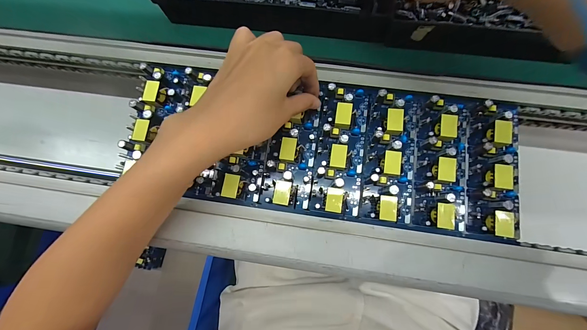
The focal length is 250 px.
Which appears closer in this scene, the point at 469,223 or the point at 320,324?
the point at 469,223

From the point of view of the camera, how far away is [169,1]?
248 millimetres

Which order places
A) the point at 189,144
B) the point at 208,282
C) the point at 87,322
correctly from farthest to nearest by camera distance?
the point at 208,282 → the point at 87,322 → the point at 189,144

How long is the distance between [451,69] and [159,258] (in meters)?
0.965

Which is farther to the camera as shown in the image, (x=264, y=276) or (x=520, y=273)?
(x=264, y=276)

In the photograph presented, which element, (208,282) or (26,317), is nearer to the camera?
(26,317)

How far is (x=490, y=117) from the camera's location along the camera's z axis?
24.1cm

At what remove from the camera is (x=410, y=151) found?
245 millimetres

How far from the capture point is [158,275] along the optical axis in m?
0.881

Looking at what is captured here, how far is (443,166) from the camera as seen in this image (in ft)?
0.735

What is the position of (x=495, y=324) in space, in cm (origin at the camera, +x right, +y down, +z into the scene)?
(52.8, 41.8, 64.6)

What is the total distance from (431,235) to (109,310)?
0.971 meters

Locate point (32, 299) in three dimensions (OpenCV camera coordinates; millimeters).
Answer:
(-181, 93, 172)

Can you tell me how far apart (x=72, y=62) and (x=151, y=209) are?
24.4 cm

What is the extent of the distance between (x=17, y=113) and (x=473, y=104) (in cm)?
66.3

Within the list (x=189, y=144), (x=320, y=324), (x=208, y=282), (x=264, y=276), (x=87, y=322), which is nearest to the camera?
(x=189, y=144)

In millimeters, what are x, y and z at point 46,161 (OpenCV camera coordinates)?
(-374, -5, 373)

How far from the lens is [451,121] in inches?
9.15

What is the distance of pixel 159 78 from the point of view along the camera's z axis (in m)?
0.252

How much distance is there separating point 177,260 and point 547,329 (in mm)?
1295

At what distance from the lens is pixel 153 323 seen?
0.874m

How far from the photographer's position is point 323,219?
9.10 inches

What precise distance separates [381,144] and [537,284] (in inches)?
6.88
